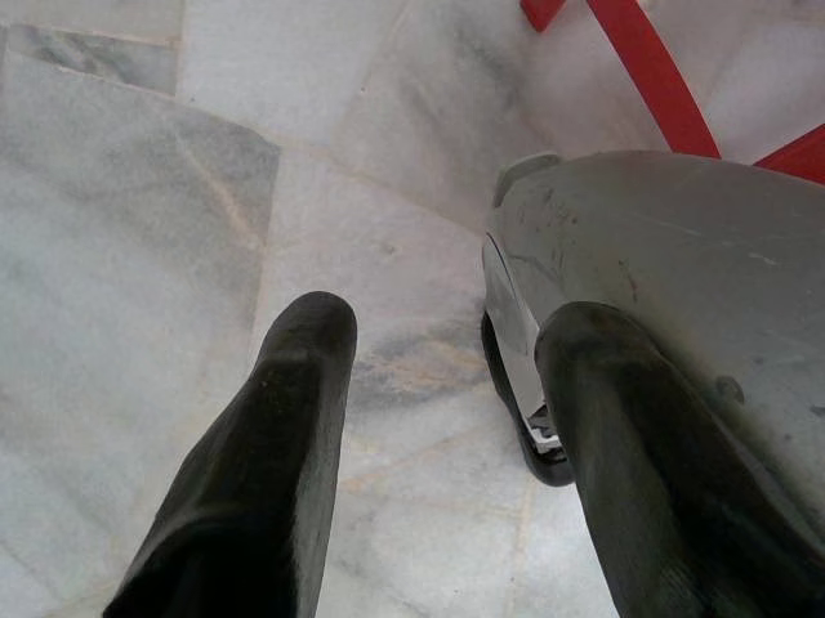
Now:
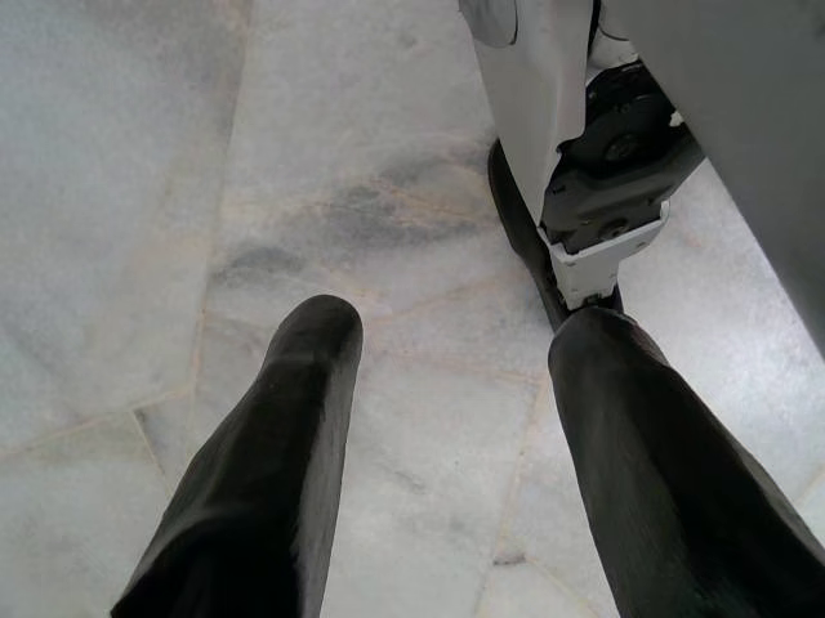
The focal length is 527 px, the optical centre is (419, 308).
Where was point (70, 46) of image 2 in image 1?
[128, 269]
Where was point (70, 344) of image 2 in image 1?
[122, 503]
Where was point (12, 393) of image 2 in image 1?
[72, 549]
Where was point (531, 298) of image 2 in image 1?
[506, 443]
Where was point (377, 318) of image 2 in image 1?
[378, 468]
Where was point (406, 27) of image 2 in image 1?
[387, 239]
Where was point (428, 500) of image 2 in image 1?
out of view
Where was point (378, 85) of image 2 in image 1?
[367, 283]
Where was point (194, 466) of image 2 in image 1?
on the gripper
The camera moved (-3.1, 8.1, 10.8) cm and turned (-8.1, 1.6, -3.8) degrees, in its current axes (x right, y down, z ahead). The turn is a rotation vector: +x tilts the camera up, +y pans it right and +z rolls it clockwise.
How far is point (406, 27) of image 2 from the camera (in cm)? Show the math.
Match in image 1: (387, 239)
Lens distortion: small
With the camera's turn undone = (387, 239) rotated by (8.1, -1.6, 3.8) degrees = (378, 159)
Parallax in y = 159 - 27 = 132 px
Pixels from centre = 159 - 308 = -149 px
Depth = (focal length × move down - pixels from centre × move ahead) / parallax = (527 × 8.1 - (-149) × 10.8) / 132 = (4268.7 - (-1609.2)) / 132 = 5877.9 / 132 = 44.5 cm
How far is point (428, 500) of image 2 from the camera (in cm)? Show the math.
Match in image 1: out of view, so can't triangulate
Depth ≈ 52.0 cm
